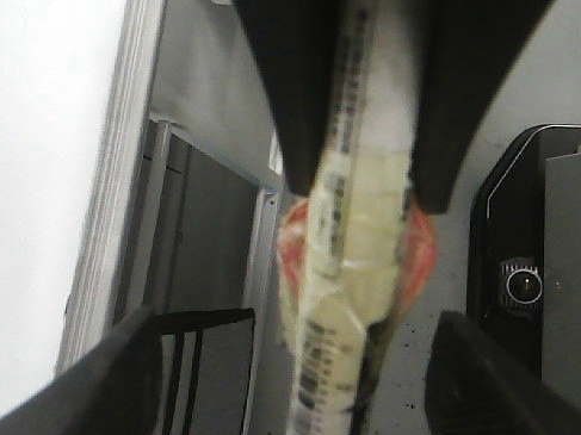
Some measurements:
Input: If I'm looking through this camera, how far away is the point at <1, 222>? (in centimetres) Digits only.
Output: 25.6
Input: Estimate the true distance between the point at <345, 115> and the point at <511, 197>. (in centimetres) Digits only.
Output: 90.3
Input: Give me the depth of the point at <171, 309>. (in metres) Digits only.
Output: 0.470
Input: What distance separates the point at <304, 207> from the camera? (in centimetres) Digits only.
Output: 9.8
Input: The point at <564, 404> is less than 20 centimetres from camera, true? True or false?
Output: true
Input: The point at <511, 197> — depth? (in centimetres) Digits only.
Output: 92.1
